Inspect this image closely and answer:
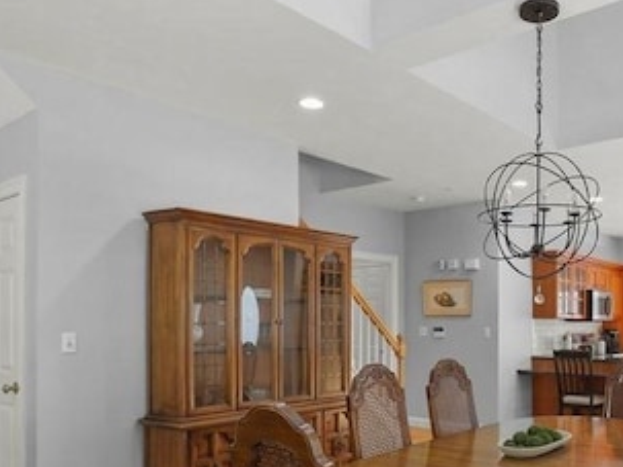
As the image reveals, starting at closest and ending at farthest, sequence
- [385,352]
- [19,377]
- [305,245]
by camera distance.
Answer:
[19,377], [305,245], [385,352]

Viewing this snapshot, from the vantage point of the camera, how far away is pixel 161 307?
4017 millimetres

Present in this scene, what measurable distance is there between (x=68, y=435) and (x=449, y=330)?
4214 mm

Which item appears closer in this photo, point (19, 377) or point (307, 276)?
point (19, 377)

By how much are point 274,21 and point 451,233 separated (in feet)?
14.4

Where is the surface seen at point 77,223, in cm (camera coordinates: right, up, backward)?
(-123, 3, -388)

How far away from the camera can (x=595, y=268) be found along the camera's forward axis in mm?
7761

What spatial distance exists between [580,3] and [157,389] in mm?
3047

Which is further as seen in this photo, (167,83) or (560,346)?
(560,346)

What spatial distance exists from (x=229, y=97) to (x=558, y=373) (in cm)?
387

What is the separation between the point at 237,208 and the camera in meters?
4.57

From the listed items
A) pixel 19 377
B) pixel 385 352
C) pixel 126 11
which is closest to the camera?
pixel 126 11

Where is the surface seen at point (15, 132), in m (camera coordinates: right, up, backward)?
(-1.57, 0.52, -4.04)

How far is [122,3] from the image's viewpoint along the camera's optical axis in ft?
9.91

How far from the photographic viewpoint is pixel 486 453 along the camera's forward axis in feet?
8.27

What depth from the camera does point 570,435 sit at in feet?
8.85

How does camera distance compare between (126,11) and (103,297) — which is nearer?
(126,11)

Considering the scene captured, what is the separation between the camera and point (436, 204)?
22.9ft

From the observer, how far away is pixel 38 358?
3679mm

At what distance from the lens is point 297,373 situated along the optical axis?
174 inches

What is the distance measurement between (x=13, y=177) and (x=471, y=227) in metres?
4.33

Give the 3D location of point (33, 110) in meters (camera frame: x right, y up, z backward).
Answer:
(-1.40, 0.62, -3.83)

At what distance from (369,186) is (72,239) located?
302 centimetres
